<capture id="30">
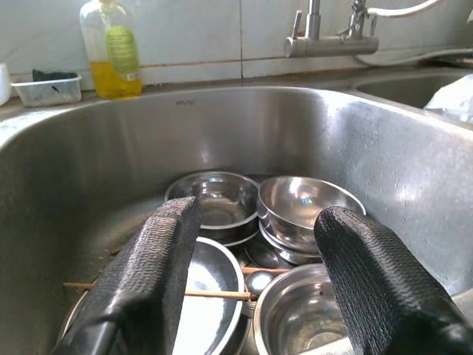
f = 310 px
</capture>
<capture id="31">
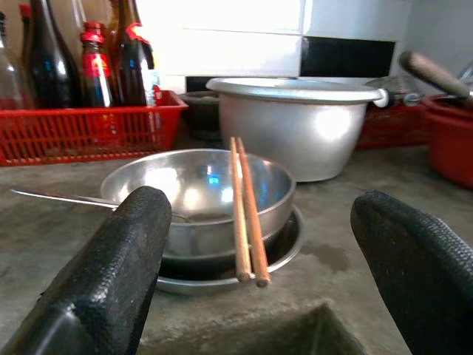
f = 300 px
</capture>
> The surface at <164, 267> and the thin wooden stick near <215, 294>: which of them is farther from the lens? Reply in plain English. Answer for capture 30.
For the surface at <164, 267> versus the thin wooden stick near <215, 294>, the deeper object is the thin wooden stick near <215, 294>.
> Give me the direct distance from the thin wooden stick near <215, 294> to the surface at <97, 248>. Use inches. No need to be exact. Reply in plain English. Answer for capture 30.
The distance from the thin wooden stick near <215, 294> to the surface at <97, 248> is 8 inches.
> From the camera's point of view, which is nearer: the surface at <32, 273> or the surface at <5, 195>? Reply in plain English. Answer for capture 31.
From the camera's viewpoint, the closer of the surface at <32, 273> and the surface at <5, 195> is the surface at <32, 273>.
